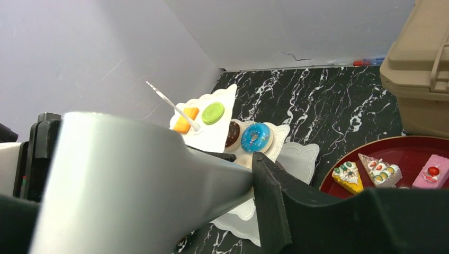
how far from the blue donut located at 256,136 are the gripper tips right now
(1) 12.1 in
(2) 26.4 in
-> (1)
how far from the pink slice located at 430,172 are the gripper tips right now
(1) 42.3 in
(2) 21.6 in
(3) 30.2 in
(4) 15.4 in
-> (4)
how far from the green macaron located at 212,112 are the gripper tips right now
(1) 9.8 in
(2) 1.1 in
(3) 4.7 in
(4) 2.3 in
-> (1)
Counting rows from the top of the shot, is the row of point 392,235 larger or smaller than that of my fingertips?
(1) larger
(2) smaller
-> (1)
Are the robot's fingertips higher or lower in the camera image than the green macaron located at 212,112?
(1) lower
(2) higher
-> (1)
